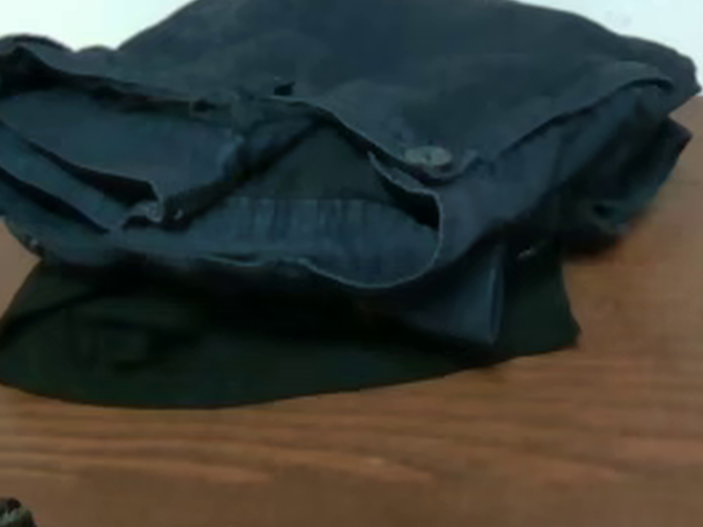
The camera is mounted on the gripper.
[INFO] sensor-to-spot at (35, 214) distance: 351 mm
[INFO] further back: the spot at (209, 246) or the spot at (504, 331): the spot at (504, 331)
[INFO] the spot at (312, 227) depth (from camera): 317 mm
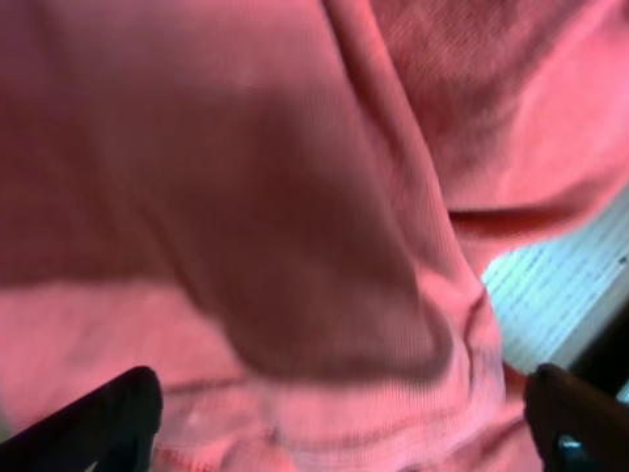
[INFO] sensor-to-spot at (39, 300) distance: 135 mm
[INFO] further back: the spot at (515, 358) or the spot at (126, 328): the spot at (515, 358)
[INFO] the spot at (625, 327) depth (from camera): 200 mm
